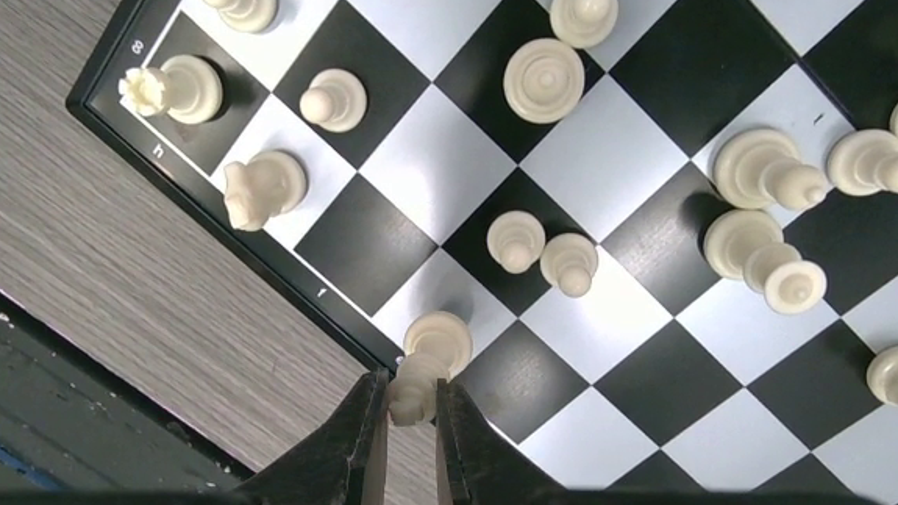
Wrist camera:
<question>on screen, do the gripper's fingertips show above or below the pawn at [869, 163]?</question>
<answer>below</answer>
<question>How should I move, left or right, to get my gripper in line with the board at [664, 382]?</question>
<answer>right</answer>
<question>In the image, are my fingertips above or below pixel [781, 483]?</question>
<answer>above</answer>
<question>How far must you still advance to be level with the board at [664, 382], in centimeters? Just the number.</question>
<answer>2.1</answer>
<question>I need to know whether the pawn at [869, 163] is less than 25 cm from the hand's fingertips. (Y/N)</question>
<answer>Y</answer>
